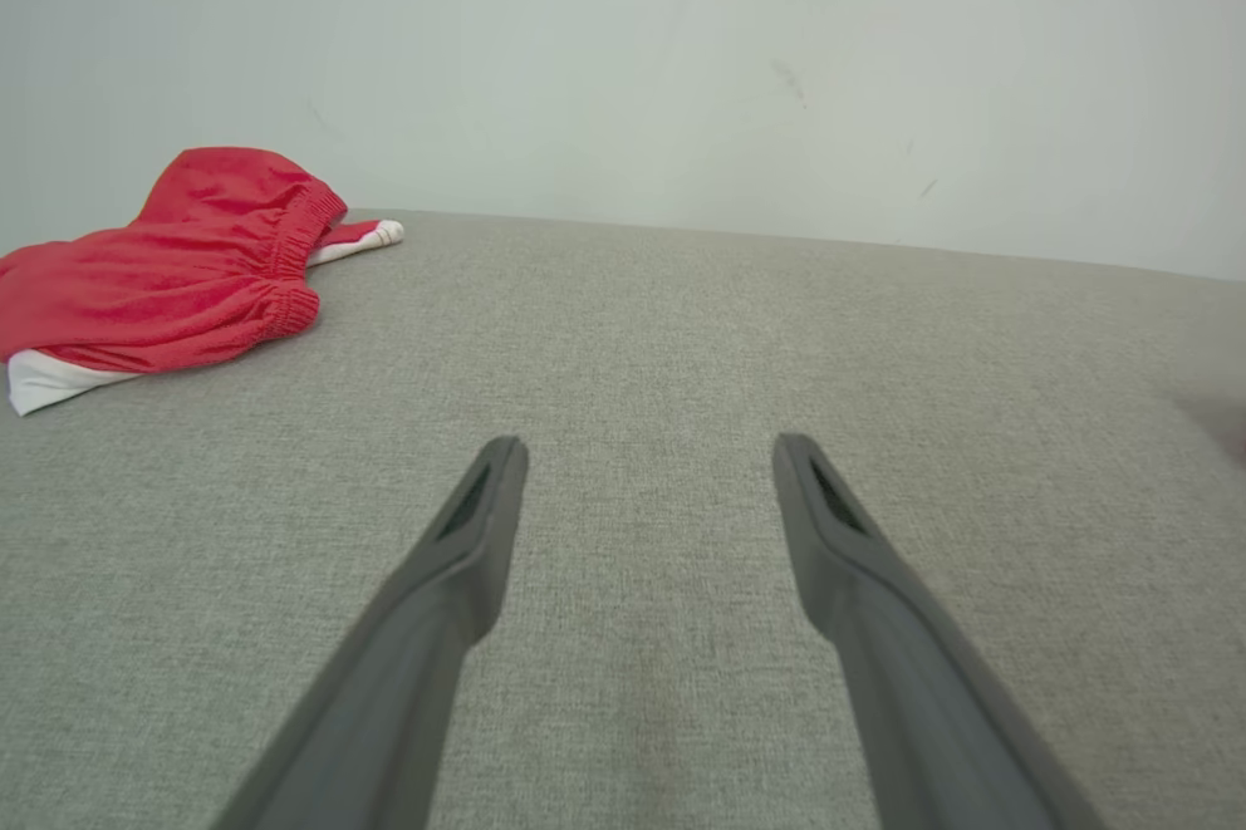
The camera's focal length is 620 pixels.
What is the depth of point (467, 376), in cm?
26.1
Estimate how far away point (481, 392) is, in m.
0.253
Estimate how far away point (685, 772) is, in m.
0.154
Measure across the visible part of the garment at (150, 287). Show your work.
Physical span ≈ 17.4 cm
Edges: (3, 361), (334, 195)
Span in the image = √((334 - 3)² + (361 - 195)²) = 370 px
